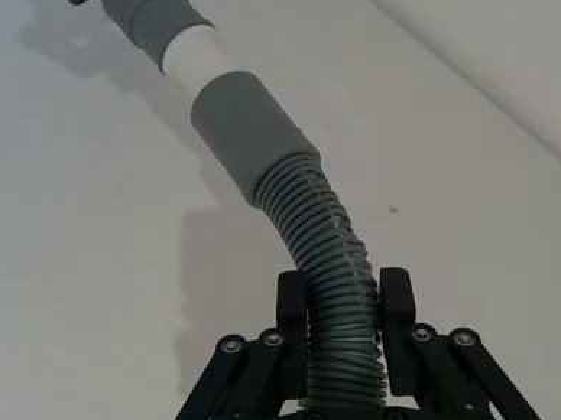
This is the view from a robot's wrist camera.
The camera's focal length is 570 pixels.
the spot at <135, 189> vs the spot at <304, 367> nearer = the spot at <304, 367>
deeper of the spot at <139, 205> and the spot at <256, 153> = the spot at <139, 205>
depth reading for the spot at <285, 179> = 17 cm
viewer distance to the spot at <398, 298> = 16 cm
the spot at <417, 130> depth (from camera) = 39 cm
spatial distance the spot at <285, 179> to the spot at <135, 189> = 18 cm
